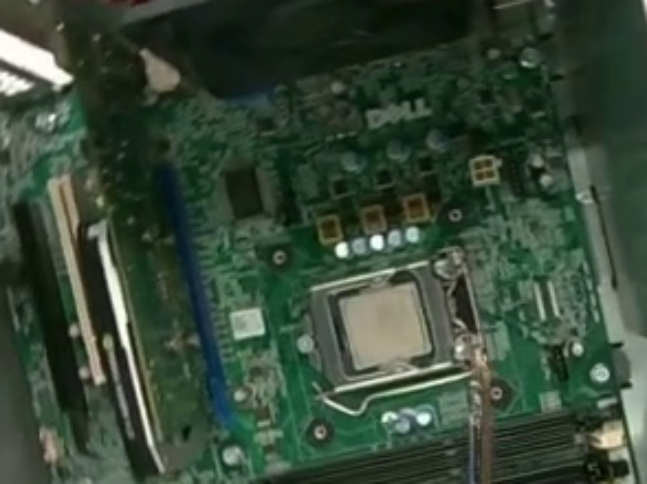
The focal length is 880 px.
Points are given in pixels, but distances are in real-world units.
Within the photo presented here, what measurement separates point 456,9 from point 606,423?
0.171 metres

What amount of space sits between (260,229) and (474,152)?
0.308 ft

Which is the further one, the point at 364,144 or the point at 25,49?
the point at 364,144

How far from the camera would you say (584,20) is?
0.296m

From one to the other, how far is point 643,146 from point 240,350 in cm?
19.2

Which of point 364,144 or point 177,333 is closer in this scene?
point 177,333

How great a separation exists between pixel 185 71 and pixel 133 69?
0.080 metres

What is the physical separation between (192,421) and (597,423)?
0.519 feet

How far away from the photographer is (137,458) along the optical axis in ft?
1.002

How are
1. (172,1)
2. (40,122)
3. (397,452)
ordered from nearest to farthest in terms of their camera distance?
(172,1)
(397,452)
(40,122)

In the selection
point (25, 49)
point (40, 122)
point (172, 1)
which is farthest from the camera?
point (40, 122)

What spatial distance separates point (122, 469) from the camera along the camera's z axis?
376mm

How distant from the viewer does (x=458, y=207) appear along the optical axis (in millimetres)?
357

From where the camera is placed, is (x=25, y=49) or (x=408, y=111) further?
(x=408, y=111)

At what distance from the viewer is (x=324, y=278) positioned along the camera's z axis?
364mm

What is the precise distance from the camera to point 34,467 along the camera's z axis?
37.4 centimetres

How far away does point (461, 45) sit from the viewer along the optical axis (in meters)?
0.360

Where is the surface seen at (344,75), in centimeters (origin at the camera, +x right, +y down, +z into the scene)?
(1.0, -6.8, 36.8)

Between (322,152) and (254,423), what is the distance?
0.116 meters

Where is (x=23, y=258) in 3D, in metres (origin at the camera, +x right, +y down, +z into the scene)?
(-0.125, 0.008, 0.382)

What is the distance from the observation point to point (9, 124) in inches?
15.46

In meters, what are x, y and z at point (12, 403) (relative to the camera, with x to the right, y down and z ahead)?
(-0.129, 0.068, 0.375)

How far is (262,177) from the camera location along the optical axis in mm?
372
